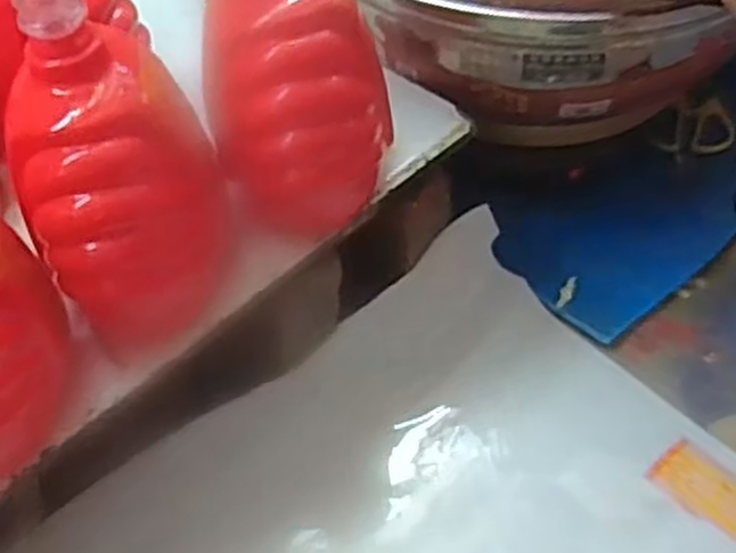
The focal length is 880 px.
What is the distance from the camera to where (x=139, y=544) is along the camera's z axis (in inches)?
19.46

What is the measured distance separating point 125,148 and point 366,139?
0.118m

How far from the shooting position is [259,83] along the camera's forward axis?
1.312ft

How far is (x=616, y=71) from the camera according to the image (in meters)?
0.496

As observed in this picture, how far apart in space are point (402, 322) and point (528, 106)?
0.490ft

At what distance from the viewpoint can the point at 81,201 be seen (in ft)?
1.207

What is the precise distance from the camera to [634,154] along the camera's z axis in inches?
25.86

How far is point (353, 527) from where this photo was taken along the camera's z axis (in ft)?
1.680

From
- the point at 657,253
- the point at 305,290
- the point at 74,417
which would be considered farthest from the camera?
the point at 657,253

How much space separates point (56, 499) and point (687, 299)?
0.415 meters

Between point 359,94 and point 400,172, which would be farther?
point 400,172

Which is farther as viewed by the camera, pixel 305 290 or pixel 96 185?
pixel 305 290

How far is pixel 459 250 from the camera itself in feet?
1.832

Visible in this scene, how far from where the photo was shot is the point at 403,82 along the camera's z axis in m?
0.540

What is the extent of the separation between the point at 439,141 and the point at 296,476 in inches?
8.37

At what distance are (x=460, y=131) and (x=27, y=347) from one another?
0.265 metres

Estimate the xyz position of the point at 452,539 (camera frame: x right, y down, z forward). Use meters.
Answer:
(0.048, 0.151, 0.501)

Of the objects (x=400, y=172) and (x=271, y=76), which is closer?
(x=271, y=76)

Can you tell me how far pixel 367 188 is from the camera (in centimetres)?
45.9

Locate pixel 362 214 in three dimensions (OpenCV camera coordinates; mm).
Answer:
(-3, -33, 481)

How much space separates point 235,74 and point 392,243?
0.155 m

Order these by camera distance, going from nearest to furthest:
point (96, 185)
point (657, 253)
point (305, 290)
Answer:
point (96, 185), point (305, 290), point (657, 253)

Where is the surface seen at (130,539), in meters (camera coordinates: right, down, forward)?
(-0.135, 0.150, 0.494)
